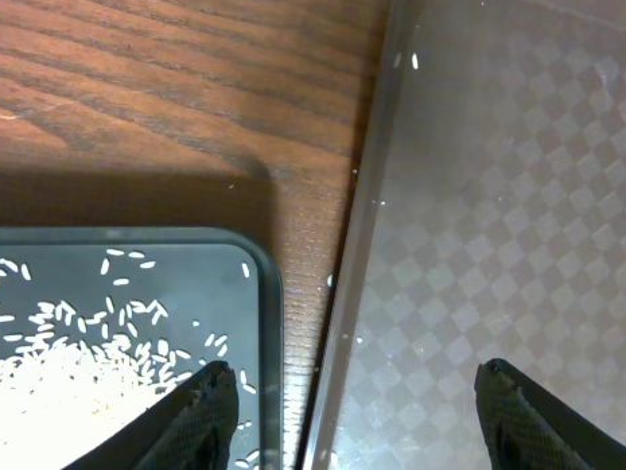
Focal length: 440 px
How far ahead of your fingertips is the black tray near [225, 299], counting only the way the gripper faces (mm)? Roughly is fine.

94 millimetres

Work out how far left or right the black tray near [225, 299] is from the claw. In mm, please. Roughly is fine.

left by 58 millimetres

